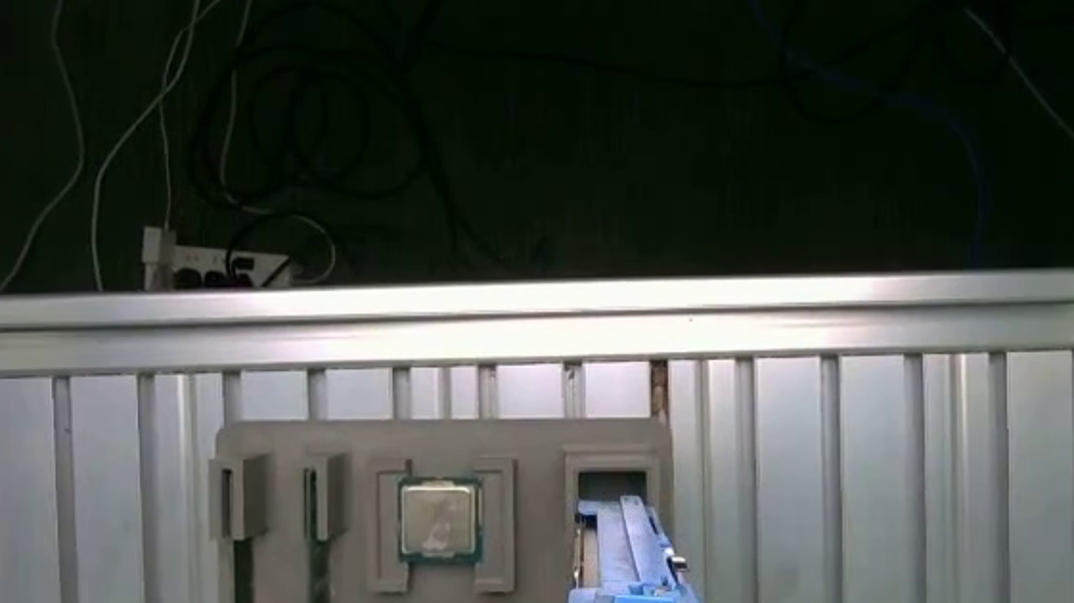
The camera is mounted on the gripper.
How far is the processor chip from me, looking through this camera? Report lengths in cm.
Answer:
Close to 33.1 centimetres.
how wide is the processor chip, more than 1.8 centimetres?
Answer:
yes
